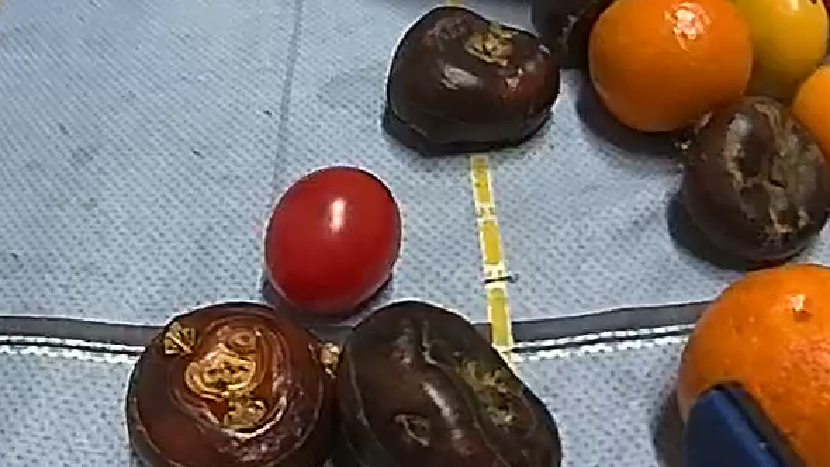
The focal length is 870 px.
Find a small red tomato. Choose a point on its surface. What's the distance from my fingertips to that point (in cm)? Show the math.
Where the fingertips would meet: at (327, 376), depth ≈ 13.1 cm
Small red tomato: at (334, 239), depth ≈ 17.6 cm
Forward = object depth − fingertip depth = 17.6 − 13.1 = 4.5 cm
Right of the fingertips ≈ 0.1 cm
Down from the fingertips ≈ -1.7 cm
Total distance = √(forward² + right² + down²) = √(4.5² + 0.1² + (-1.7)²) = 4.8 cm
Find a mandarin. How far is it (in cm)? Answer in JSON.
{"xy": [798, 366], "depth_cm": 13.2}
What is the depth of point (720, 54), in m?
0.203
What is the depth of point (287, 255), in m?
0.177
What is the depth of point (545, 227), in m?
0.202
